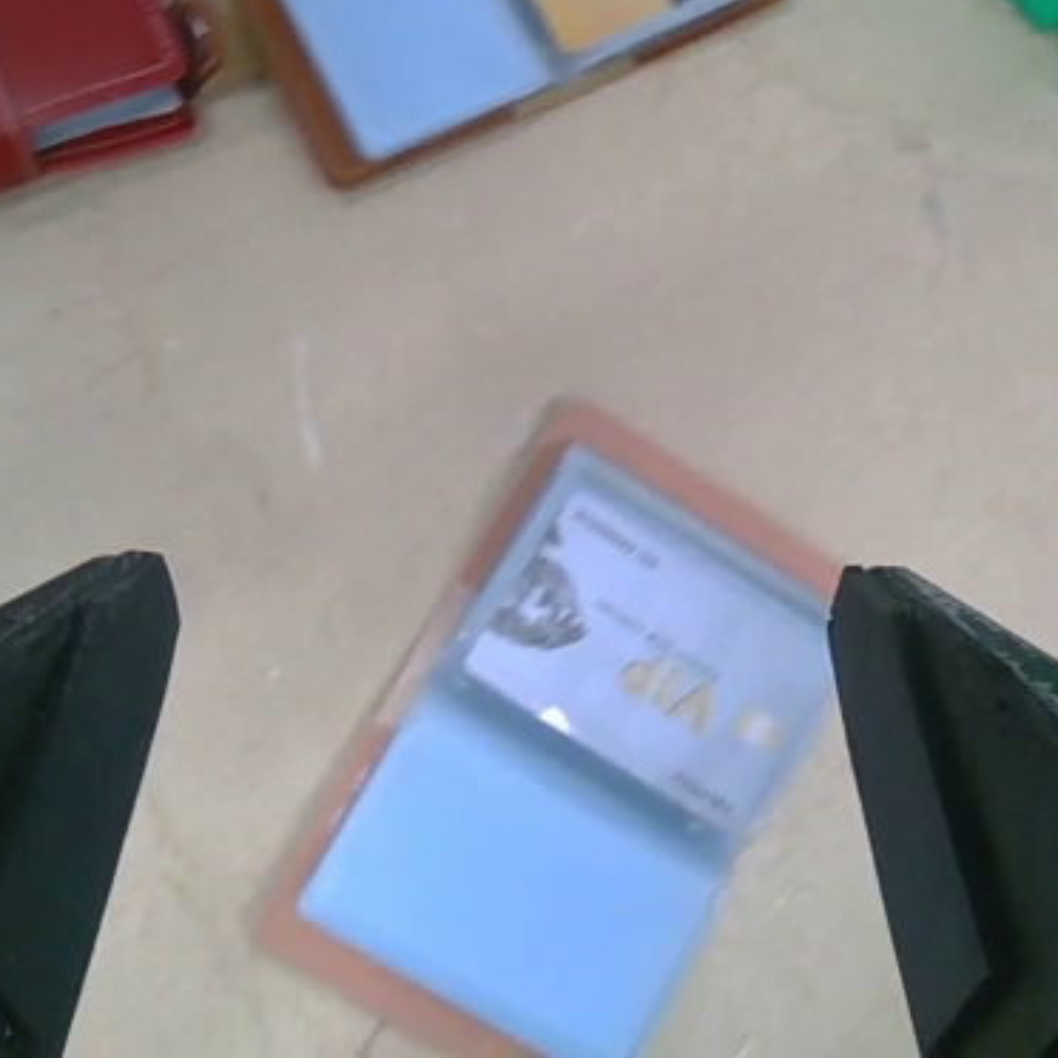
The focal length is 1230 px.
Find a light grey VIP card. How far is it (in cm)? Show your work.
Location: (649, 647)
Edge pixels: (519, 563), (803, 736)
Apparent size = √((803 − 519)² + (736 − 563)²) = 333 px
Actual size ≈ 9.0 cm
Depth = focal length × actual size / apparent size = 1230 × 9.0 / 333 = 33.2 cm
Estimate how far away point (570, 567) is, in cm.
31.4
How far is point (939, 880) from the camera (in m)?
0.110
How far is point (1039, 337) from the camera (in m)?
0.386
